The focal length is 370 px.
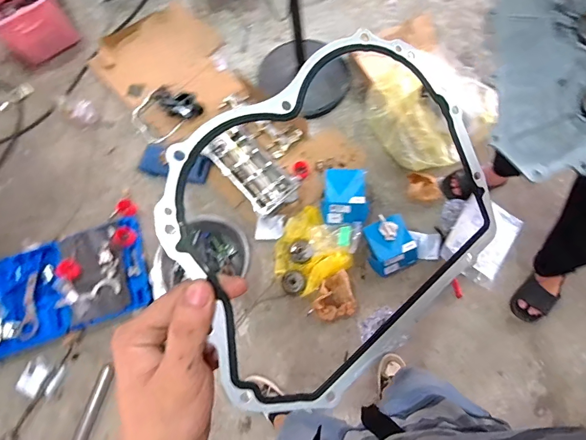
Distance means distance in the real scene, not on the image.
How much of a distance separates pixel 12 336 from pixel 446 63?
2.291 meters

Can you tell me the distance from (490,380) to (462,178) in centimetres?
83.0

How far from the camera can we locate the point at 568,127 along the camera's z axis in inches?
15.80

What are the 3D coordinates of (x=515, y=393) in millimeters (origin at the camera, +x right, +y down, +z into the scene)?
(834, 650, 1320)

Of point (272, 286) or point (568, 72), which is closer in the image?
point (568, 72)

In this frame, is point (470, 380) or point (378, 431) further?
point (470, 380)

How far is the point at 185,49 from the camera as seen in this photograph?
2.081m

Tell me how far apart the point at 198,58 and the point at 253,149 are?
0.754m

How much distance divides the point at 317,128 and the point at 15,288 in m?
1.477

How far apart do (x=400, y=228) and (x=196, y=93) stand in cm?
131.9

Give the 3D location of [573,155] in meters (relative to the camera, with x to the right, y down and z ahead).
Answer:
(0.321, -0.074, 0.399)

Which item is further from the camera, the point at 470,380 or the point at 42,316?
the point at 42,316

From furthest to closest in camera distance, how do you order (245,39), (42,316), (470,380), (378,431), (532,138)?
(245,39) > (42,316) > (470,380) > (378,431) > (532,138)

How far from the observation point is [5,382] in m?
1.566

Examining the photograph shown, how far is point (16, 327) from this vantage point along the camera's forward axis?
1552 millimetres

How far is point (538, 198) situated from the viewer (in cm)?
146.0

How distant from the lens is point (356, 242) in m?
1.464

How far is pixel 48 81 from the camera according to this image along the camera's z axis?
2.138m

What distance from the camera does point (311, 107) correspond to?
1.747m

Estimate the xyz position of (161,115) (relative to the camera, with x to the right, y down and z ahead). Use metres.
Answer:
(-0.647, -0.521, 1.892)

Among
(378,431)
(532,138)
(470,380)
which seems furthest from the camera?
(470,380)

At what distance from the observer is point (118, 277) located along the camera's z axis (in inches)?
63.19

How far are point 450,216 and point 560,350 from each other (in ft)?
2.184
